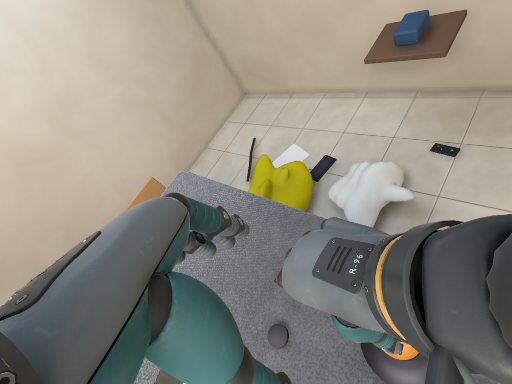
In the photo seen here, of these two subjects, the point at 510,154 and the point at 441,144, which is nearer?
the point at 510,154

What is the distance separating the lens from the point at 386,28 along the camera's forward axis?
120.6 centimetres

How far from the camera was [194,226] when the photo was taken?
15.3 cm

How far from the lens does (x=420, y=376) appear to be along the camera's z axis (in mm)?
362

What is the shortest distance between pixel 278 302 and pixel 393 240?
43.8 cm

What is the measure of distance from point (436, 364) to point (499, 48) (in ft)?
5.291

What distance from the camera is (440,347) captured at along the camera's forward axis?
11.2 cm

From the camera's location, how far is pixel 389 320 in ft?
0.446

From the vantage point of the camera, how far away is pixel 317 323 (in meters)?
0.486

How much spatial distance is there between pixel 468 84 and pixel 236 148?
1456 millimetres

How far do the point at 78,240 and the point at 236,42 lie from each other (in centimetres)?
179.1

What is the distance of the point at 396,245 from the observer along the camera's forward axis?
134mm

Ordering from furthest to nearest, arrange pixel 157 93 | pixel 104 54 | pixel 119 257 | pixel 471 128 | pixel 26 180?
1. pixel 157 93
2. pixel 104 54
3. pixel 26 180
4. pixel 471 128
5. pixel 119 257

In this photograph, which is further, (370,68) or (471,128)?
(370,68)

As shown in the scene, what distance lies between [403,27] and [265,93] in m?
1.436

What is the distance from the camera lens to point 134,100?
1.883 meters

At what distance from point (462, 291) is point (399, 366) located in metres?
0.352

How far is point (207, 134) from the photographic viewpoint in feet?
7.734

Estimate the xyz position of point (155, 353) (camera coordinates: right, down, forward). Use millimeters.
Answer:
(-32, 51, 88)

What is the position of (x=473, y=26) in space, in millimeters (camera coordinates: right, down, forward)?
(928, -706, 1174)

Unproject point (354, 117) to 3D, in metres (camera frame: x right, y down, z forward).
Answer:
(0.611, -0.462, 1.706)

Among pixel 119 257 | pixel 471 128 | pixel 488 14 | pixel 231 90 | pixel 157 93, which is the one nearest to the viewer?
pixel 119 257

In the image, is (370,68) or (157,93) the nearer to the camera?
(370,68)
